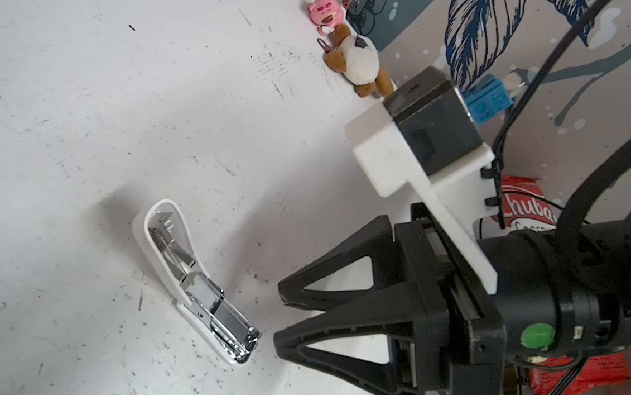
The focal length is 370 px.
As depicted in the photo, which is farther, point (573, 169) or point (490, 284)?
point (573, 169)

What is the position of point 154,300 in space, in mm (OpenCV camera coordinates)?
(-96, 57, 210)

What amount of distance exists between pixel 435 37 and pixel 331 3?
19.9 cm

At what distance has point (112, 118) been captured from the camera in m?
0.241

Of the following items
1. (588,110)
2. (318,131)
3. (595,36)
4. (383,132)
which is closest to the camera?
(383,132)

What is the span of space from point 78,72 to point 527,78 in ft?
1.884

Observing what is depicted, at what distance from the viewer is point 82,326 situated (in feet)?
0.587

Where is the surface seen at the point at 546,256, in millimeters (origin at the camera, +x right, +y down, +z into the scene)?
(107, 26, 196)

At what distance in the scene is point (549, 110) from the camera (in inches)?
23.35

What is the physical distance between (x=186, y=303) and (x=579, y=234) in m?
0.205

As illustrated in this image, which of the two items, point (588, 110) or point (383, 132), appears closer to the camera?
point (383, 132)

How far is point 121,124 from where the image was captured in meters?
0.243

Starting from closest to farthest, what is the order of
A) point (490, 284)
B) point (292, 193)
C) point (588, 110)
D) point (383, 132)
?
point (383, 132), point (490, 284), point (292, 193), point (588, 110)

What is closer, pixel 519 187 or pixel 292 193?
pixel 292 193

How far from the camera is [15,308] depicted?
6.35 inches

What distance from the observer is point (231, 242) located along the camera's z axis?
0.267 meters

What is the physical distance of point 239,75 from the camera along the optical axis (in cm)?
35.3

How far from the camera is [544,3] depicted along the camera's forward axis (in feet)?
1.747

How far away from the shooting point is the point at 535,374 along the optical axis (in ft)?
1.511

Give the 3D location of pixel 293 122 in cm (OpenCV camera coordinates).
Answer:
(-2.5, -7.1, 38.1)

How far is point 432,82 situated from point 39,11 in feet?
0.844

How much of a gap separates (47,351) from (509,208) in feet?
1.780

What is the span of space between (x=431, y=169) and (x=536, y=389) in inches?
16.12
